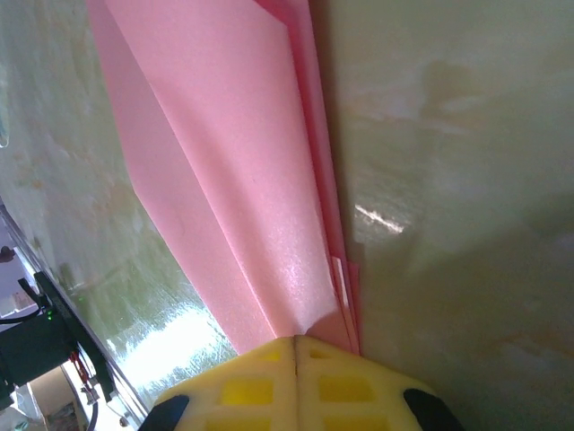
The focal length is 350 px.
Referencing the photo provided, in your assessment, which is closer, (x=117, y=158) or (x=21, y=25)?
(x=117, y=158)

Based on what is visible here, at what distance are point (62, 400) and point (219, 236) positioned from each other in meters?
0.780

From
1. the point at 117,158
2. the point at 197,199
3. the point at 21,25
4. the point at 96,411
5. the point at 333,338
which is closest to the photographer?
the point at 333,338

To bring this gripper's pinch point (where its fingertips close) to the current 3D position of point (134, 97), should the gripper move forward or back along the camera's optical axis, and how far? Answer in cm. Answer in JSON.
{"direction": "forward", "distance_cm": 1.9}

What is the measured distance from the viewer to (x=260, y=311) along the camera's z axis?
3.96 inches

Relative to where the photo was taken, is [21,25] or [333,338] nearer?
[333,338]

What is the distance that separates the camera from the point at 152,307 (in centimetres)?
17.5

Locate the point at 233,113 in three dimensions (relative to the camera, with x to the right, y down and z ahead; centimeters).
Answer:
(-1.3, -2.3, 7.8)

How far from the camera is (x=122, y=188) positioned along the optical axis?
148 millimetres

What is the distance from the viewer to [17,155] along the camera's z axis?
0.984 feet

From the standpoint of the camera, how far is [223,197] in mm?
93

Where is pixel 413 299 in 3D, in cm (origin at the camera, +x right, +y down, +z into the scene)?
(2.3, 1.5, 6.4)

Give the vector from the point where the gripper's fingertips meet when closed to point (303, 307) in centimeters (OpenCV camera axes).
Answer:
(0.2, -1.4, -0.8)

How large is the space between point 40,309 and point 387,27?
491 millimetres

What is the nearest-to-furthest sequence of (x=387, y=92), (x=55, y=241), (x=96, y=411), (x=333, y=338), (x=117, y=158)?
(x=387, y=92) → (x=333, y=338) → (x=117, y=158) → (x=55, y=241) → (x=96, y=411)

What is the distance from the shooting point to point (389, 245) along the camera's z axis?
0.063m

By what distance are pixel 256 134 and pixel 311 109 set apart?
0.052 feet

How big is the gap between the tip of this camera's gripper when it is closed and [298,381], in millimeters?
26

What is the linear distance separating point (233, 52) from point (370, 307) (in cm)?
6.0

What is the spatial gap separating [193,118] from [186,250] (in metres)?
0.050

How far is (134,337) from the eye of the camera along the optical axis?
0.724ft

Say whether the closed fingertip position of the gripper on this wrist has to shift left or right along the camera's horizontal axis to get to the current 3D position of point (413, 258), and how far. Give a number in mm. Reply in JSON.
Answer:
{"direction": "right", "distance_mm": 20}

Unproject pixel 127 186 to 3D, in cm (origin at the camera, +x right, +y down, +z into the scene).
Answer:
(-6.6, -1.2, 14.3)

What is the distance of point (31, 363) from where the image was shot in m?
0.360

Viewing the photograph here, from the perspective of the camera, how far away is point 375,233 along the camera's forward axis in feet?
0.212

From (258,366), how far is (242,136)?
0.165 feet

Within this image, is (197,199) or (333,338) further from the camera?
(197,199)
